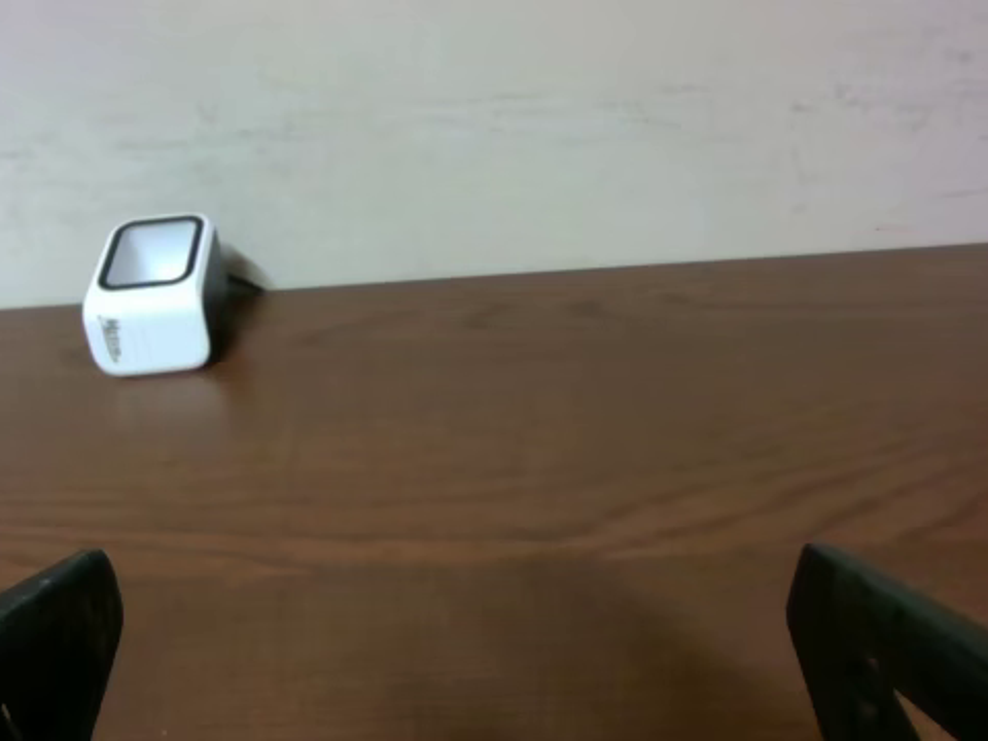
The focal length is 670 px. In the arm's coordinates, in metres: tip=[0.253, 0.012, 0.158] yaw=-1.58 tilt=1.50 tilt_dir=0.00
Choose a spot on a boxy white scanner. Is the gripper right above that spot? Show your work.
Boxy white scanner: pixel (155, 297)
Going straight down, the gripper lands: below the picture
Gap right in the picture: about -0.223 m
Gap up in the picture: about 0.377 m
Picture right, in the arm's axes = (cos(yaw), sin(yaw)) = (cos(-1.58), sin(-1.58)) = (-0.009, -1.000)
Picture up, in the arm's axes = (-sin(yaw), cos(yaw)) = (1.000, -0.009)
Move = gap right * picture right + gap up * picture up = -0.223 * (-0.009, -1.000) + 0.377 * (1.000, -0.009) = (0.379, 0.220) m
Goal = tip + move = (0.253, 0.012) + (0.379, 0.220) = (0.632, 0.232) m
Distance to move = sqrt(0.379^2 + 0.220^2) = 0.438 m
Lined up (within 0.02 m)? 0.438 >= 0.02, so no
